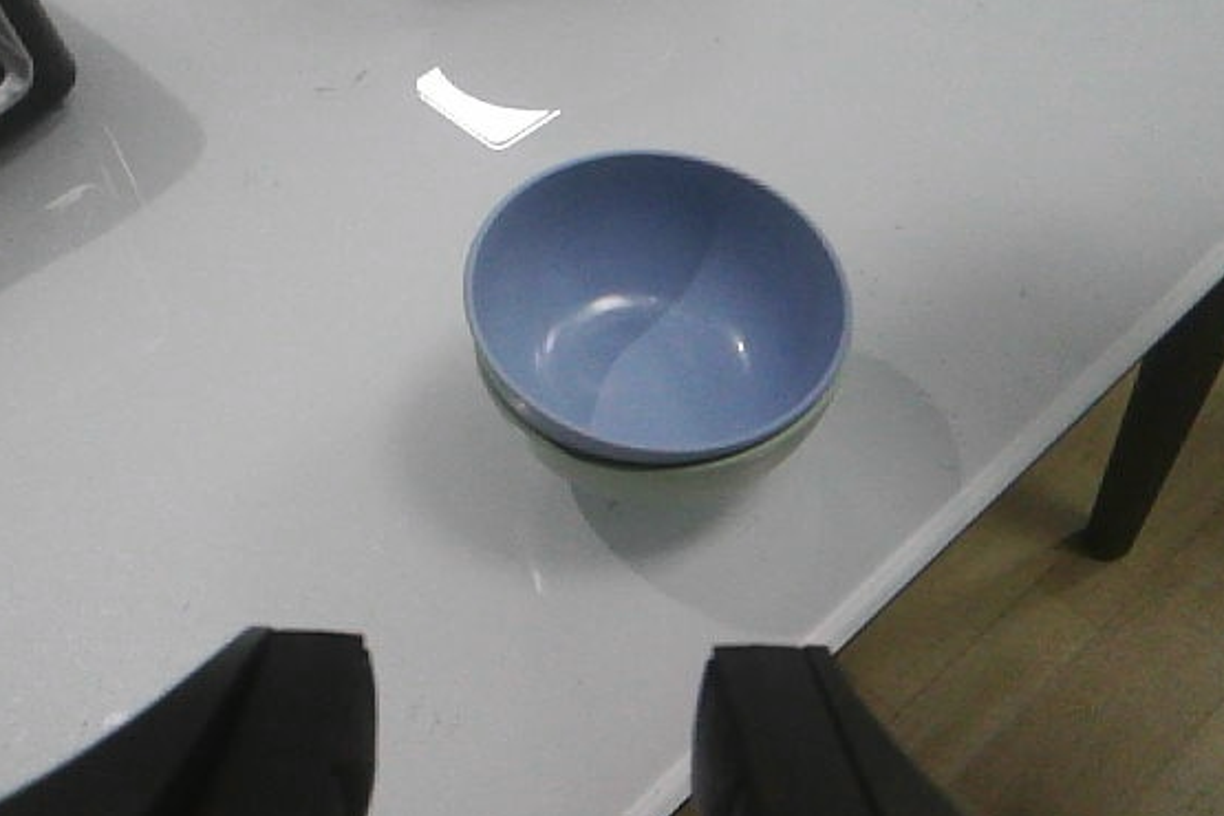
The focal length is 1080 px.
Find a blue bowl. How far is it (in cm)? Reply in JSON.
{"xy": [658, 307], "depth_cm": 43.4}
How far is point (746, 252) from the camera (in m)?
0.42
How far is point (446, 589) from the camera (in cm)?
39.5
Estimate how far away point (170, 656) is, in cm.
39.2
